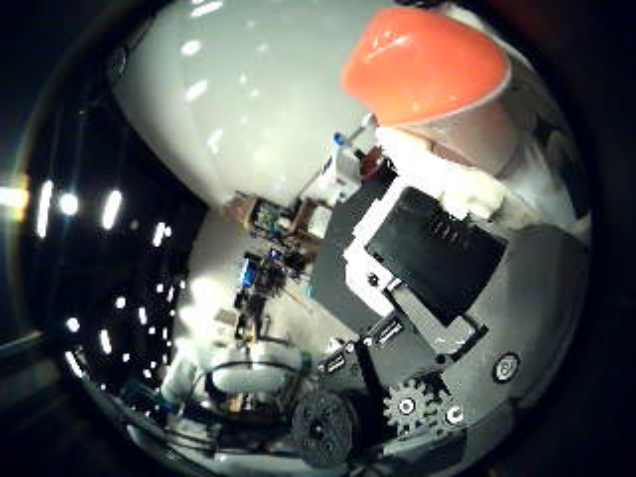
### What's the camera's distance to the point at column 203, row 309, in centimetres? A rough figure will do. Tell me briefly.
The point at column 203, row 309 sits 480cm from the camera.

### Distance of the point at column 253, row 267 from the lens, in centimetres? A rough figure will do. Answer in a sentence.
From the viewpoint of this photo, the point at column 253, row 267 is 500cm away.

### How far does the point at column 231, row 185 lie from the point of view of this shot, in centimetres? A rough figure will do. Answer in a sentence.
From the lens, the point at column 231, row 185 is about 231cm away.

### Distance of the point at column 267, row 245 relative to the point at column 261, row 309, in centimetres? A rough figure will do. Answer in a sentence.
distance from the point at column 261, row 309 to the point at column 267, row 245 is roughly 259cm

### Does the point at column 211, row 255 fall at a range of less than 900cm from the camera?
Yes

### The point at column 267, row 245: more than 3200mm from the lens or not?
Yes

